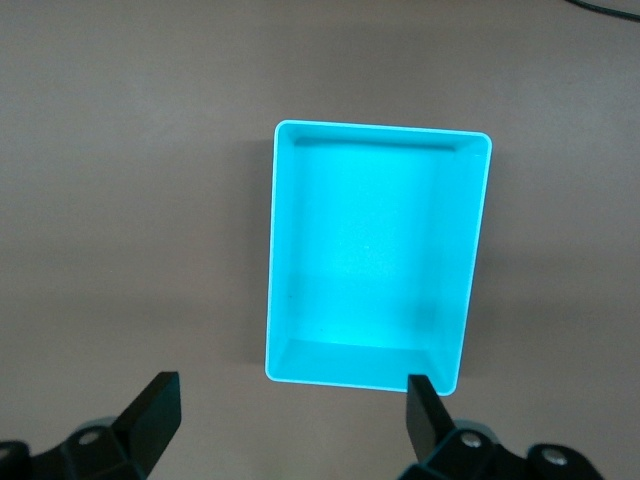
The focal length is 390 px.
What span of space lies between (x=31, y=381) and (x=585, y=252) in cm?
87.5

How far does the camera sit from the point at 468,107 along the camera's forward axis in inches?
20.18

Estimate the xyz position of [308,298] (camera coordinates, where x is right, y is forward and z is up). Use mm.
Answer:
(-21, 569, -84)

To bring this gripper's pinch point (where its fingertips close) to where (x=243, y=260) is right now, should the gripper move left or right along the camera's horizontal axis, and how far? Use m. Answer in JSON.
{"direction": "left", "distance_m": 0.105}

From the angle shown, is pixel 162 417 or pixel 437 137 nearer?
pixel 162 417

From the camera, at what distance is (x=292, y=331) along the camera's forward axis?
0.580 m

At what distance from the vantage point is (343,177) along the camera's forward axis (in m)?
0.536

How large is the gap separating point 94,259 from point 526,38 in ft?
2.226

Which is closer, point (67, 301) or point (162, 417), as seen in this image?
point (162, 417)

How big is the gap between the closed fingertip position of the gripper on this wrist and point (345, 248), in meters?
0.395

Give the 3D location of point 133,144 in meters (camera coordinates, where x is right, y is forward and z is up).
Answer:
(-0.268, 0.546, 0.138)

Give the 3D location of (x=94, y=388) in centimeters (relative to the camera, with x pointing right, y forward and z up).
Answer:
(-37.0, 62.2, -23.8)

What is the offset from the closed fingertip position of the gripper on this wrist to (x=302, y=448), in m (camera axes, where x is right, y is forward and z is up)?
(-0.021, 0.457, -0.274)

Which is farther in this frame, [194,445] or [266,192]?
[194,445]

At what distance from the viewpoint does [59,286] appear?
1.944 ft

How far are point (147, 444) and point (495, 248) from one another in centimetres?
52.1

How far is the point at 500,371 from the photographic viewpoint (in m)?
0.577

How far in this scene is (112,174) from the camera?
55.6cm

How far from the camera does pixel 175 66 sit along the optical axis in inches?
20.63

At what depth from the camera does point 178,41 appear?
1.699 ft

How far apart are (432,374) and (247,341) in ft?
0.899

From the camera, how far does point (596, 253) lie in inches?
21.18

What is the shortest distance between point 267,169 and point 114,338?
1.184 feet

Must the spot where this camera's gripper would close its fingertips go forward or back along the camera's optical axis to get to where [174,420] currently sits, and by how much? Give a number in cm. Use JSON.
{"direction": "back", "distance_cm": 1.8}

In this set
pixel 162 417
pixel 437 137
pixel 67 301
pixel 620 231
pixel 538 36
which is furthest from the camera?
pixel 67 301

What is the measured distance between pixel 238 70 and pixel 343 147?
176 mm

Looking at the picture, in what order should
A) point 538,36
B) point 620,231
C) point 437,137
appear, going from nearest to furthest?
point 437,137
point 538,36
point 620,231
